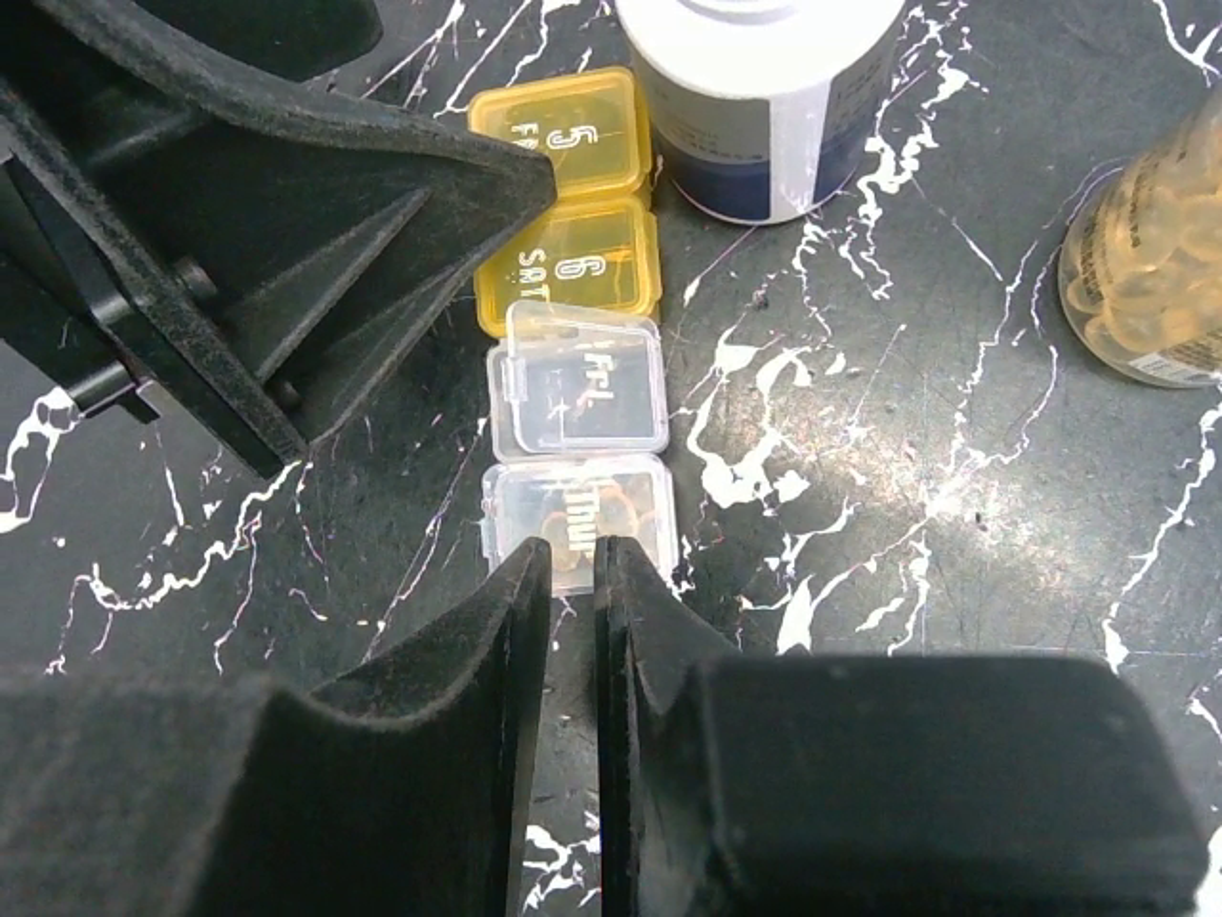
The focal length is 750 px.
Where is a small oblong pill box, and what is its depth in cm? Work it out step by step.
Location: (587, 253)
Opposite edges: (558, 204), (572, 305)
Apparent size = sqrt((572 - 558)^2 + (305 - 204)^2) = 102 px
Physical size ≈ 2.3 cm
Depth = focal length * physical size / apparent size = 750 * 2.3 / 102 = 16.9 cm
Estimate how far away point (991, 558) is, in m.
0.168
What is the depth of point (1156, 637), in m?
0.161
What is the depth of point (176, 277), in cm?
10.2
